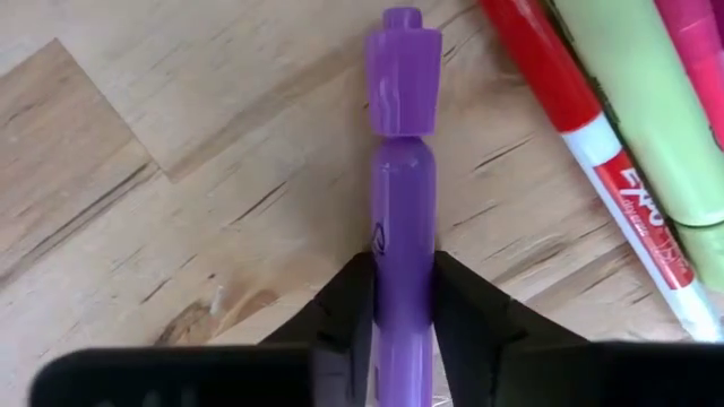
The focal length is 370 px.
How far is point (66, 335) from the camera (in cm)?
10.2
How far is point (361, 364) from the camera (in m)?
0.075
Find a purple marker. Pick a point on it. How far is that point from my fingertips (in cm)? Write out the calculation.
Where the fingertips would meet: pixel (405, 265), depth ≈ 10.9 cm
Purple marker: pixel (403, 45), depth ≈ 7.9 cm
Ahead = object depth − fingertip depth = 7.9 − 10.9 = -3.0 cm
Right of the fingertips ≈ -0.3 cm
Down from the fingertips ≈ -5.3 cm
Straight-line distance = √(ahead² + right² + down²) = √((-3.0)² + (-0.3)² + (-5.3)²) = 6.1 cm
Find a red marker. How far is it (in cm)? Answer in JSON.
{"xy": [532, 41], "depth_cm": 8.1}
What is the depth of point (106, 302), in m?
0.100
